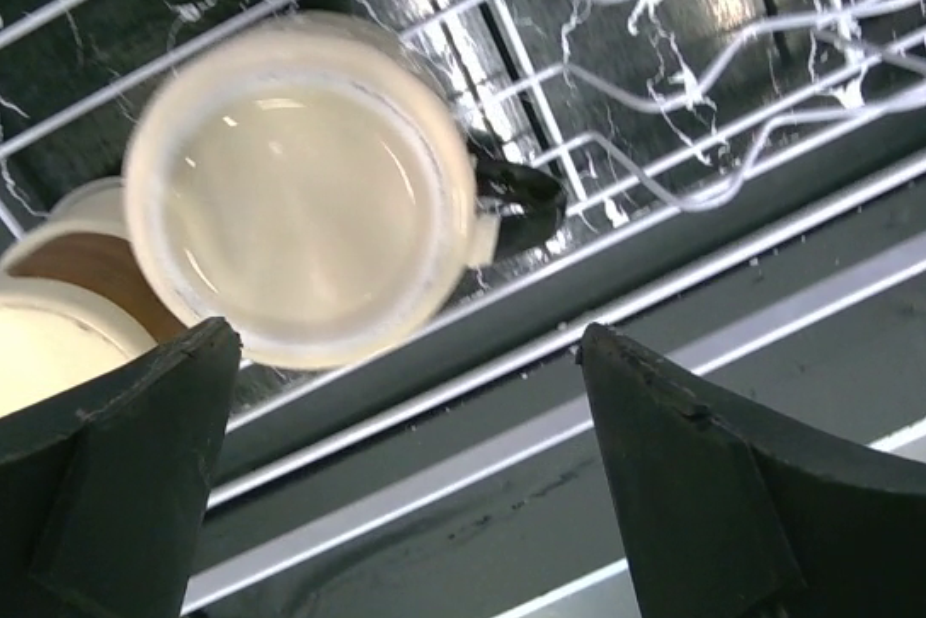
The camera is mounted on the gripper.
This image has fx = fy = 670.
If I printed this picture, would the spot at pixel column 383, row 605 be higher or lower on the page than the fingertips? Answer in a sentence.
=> In the picture, the spot at pixel column 383, row 605 appears lower than the fingertips.
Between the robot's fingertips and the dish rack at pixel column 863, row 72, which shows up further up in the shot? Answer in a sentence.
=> The dish rack at pixel column 863, row 72 is further up in the shot.
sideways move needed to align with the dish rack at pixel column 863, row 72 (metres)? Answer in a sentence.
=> Measured sideways from the fingers, the position of the dish rack at pixel column 863, row 72 is 0.178m to the right.
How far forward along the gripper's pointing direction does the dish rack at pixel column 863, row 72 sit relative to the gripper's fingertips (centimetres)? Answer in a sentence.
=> The axial distance from the jaws to the dish rack at pixel column 863, row 72 is 14.3cm.
